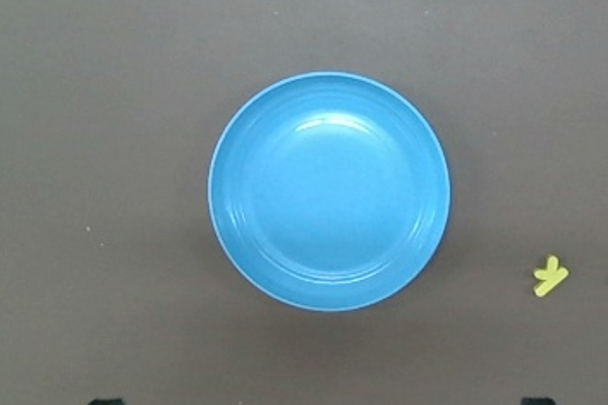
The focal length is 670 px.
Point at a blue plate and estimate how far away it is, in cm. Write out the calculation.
Location: (330, 179)
Edges: (208, 191), (449, 191)
Apparent size = 449 - 208 = 241 px
Physical size: about 19.6 cm
Distance from the camera = focal length * physical size / apparent size = 670 * 19.6 / 241 = 54.5 cm
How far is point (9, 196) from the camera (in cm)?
57.0
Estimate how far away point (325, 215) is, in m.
0.564
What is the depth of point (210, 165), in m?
0.567
